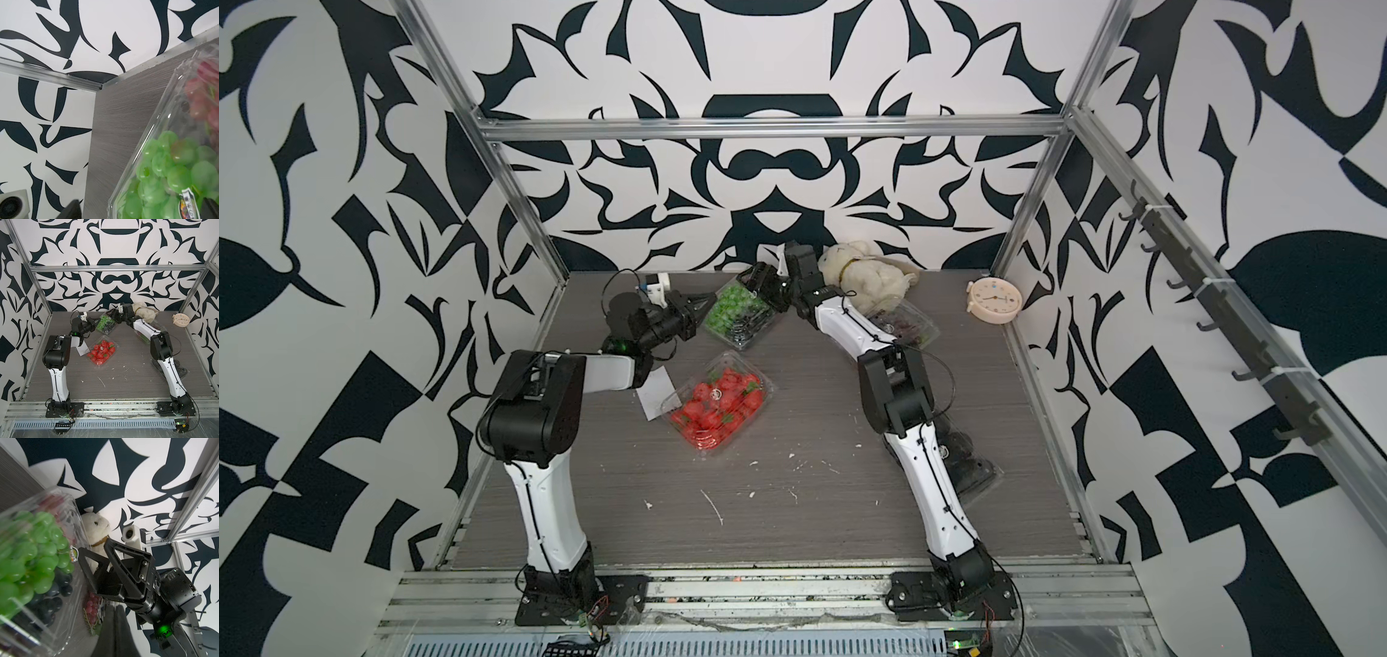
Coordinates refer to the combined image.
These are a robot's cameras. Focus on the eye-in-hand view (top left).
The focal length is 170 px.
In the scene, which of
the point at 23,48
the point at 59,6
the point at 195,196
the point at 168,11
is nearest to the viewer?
the point at 195,196

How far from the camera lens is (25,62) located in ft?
1.844

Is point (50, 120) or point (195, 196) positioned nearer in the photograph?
point (195, 196)

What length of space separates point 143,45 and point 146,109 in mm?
112

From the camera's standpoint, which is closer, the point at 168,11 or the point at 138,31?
the point at 168,11

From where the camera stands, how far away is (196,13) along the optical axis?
0.205 metres

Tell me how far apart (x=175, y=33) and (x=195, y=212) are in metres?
0.239

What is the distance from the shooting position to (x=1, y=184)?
1.856 feet

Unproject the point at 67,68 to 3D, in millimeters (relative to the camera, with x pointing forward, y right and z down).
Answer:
(540, -115, -113)

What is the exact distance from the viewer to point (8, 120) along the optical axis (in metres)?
0.577

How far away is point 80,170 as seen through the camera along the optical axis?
0.643 meters

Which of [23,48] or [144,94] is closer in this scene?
[144,94]

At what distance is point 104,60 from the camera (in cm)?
42.5

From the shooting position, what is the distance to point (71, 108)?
0.640 meters

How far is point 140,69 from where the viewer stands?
0.387m

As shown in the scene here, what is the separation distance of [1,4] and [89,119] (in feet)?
1.363

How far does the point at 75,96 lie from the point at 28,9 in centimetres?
36.6

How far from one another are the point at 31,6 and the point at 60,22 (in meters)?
0.042

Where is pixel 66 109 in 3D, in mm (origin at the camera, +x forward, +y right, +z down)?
(634, -141, 1)

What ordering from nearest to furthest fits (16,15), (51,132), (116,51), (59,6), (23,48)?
(59,6), (16,15), (116,51), (23,48), (51,132)

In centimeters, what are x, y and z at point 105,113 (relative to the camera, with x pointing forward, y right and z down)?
(50.8, -0.7, 1.1)

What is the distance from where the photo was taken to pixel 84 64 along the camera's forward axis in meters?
0.479

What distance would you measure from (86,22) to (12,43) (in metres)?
0.229
